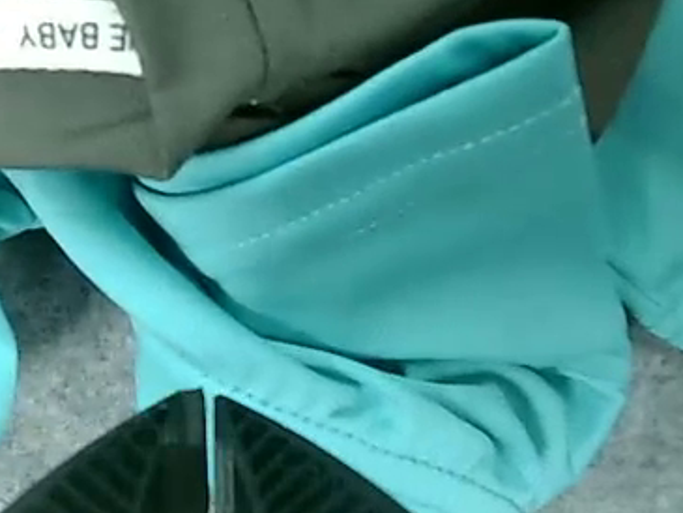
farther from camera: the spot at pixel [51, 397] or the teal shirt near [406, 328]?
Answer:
the spot at pixel [51, 397]
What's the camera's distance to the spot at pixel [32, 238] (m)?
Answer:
0.203 m
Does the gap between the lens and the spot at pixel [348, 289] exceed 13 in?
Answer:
no
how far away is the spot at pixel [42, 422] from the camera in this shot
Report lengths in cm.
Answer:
21.5 cm
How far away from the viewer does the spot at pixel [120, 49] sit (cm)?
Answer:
12.0 cm
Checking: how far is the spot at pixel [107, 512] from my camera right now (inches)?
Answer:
3.9 in
